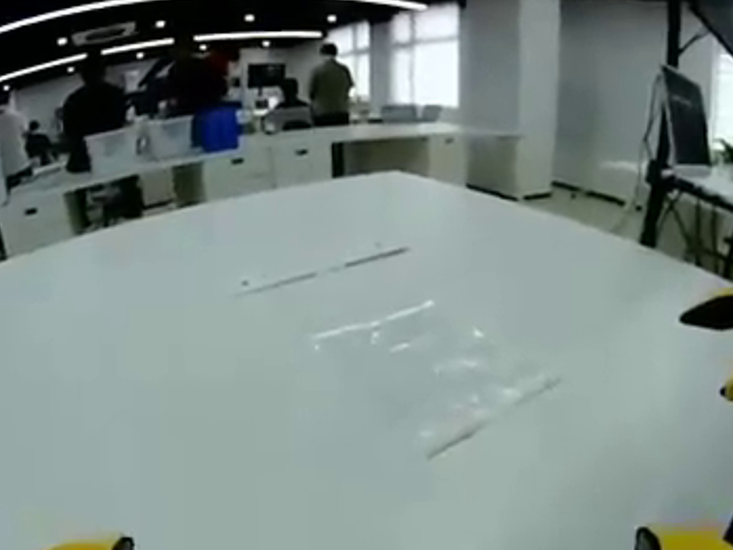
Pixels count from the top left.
Operator: Now find how far the point at x=53, y=521 is from the thin pale strip at x=326, y=271.
Robot: About 1.6 ft, straight-line.
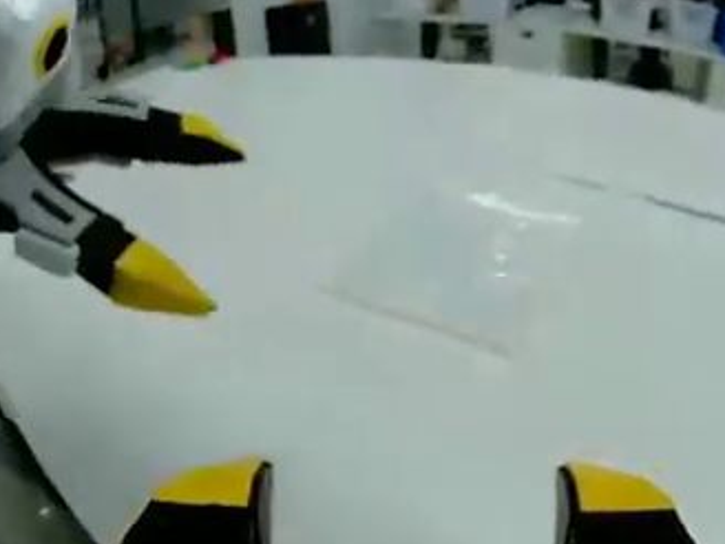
Operator: Now find how far the point at x=363, y=27 is from the thin dark strip at x=686, y=208.
Robot: About 8.0 ft, straight-line.
